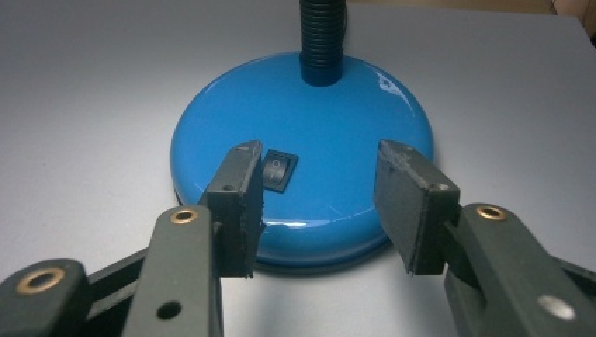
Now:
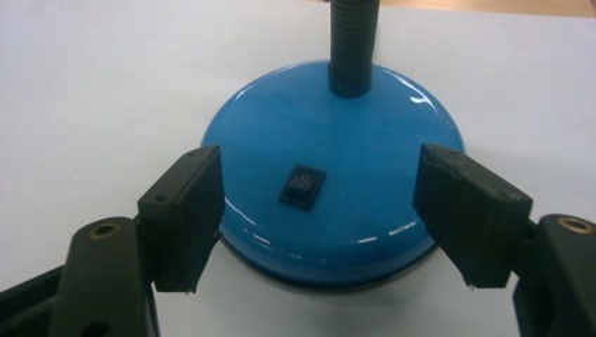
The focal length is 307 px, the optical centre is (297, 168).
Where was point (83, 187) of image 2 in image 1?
[52, 180]
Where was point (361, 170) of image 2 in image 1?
[333, 154]
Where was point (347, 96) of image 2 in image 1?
[319, 84]
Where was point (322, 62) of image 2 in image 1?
[294, 53]
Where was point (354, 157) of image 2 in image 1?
[326, 142]
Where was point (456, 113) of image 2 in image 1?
[422, 101]
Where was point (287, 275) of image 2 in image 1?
[262, 257]
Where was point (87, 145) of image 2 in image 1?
[56, 138]
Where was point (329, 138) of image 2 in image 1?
[302, 124]
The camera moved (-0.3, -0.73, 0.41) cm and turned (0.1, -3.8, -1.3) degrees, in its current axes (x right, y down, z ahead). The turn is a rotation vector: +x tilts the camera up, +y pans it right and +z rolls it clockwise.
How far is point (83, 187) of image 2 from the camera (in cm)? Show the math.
Match in image 1: (52, 180)
Lens distortion: small
Without the rotation = (52, 180) rotated by (-0.1, 3.8, 1.3) degrees = (83, 175)
Parallax in y = 175 - 187 = -12 px
Pixels from centre = 175 - 168 = 7 px
Depth = (focal length · move down - pixels from centre · move ahead) / parallax = (307 · (-0.73) - 7 · 0.41) / (-12) = (-224.11 - 2.87) / (-12) = -226.98 / (-12) = 18.9 cm
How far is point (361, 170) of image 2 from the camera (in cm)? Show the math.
Match in image 1: (333, 154)
Lens distortion: small
Without the rotation = (333, 154) rotated by (-0.1, 3.8, 1.3) degrees = (354, 155)
Parallax in y = 155 - 170 = -15 px
Pixels from centre = 155 - 168 = -13 px
Depth = (focal length · move down - pixels from centre · move ahead) / parallax = (307 · (-0.73) - (-13) · 0.41) / (-15) = (-224.11 - (-5.33)) / (-15) = -218.78 / (-15) = 14.6 cm
